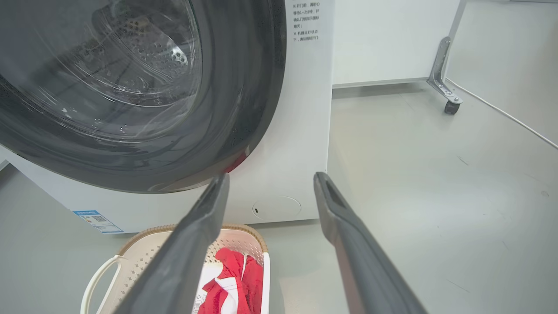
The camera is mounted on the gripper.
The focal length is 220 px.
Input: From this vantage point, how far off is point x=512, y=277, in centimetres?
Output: Roughly 42.9 centimetres from the viewpoint.
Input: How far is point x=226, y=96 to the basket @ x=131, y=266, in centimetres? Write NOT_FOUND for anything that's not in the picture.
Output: Somewhere around 39.7 centimetres.
